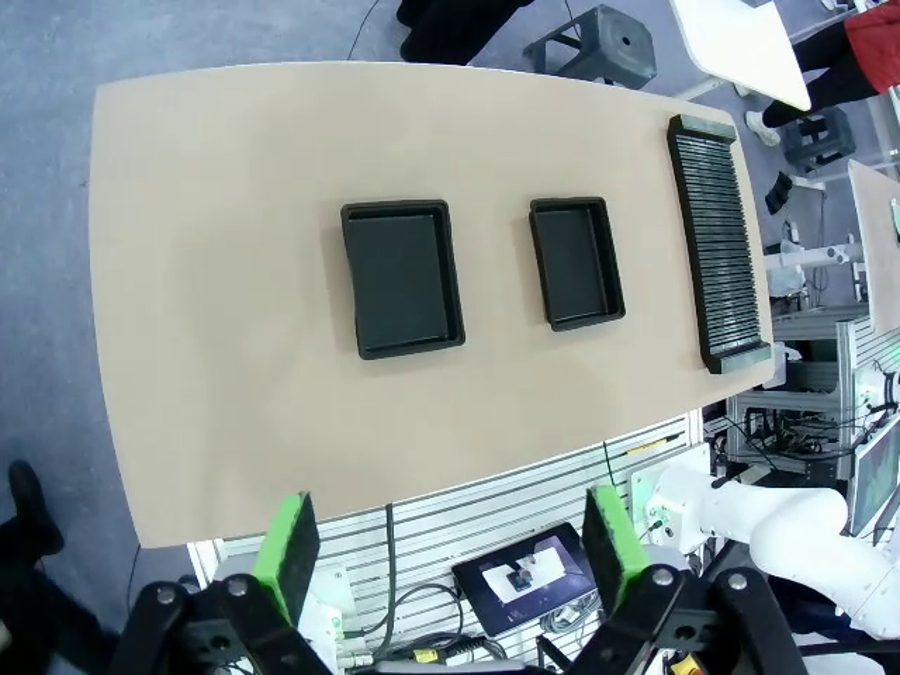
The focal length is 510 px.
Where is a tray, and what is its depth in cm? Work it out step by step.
Pixel: (398, 242)
Endpoints: (352, 283), (455, 269)
Apparent size = √((455 - 352)² + (283 - 269)²) = 104 px
Actual size ≈ 13.2 cm
Distance from the camera = focal length · actual size / apparent size = 510 · 13.2 / 104 = 64.7 cm
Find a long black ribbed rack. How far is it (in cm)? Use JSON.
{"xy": [733, 345], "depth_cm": 86.4}
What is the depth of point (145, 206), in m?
0.518
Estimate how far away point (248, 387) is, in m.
0.570
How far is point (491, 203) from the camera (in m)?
0.694
